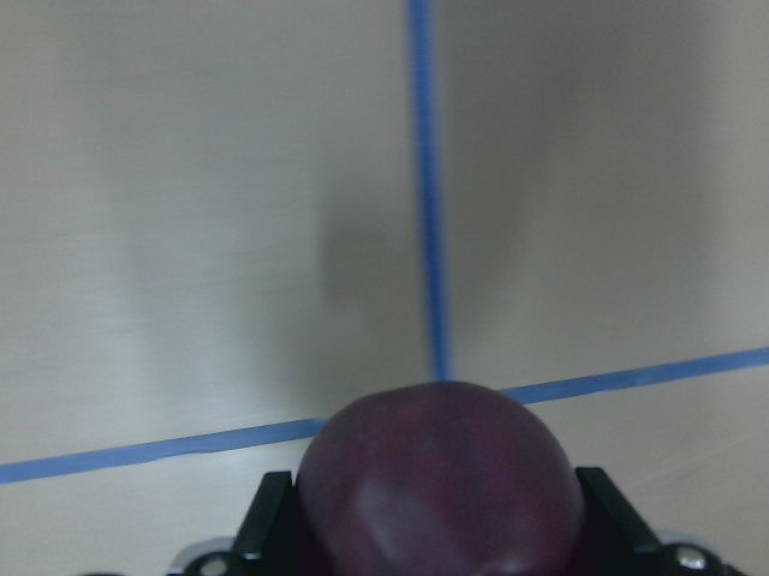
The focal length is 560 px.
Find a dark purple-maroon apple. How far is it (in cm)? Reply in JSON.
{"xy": [441, 479], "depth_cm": 12.1}
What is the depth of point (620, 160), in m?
0.266
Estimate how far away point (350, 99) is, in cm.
24.3
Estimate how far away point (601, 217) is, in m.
0.271
